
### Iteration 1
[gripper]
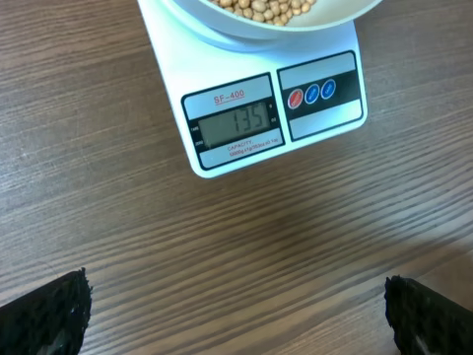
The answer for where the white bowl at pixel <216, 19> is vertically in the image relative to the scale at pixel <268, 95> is up.
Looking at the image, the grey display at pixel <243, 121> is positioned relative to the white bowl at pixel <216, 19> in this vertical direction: down.
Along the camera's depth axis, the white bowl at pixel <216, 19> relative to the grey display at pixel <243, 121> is closer.

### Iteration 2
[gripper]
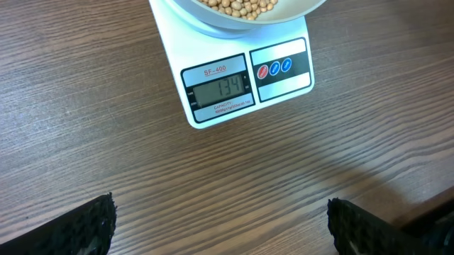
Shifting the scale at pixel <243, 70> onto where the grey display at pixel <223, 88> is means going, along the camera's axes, 0.8 inches to the left, 0.8 inches down and 0.1 inches back.
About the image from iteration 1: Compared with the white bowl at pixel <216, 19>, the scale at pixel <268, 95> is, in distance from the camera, farther.
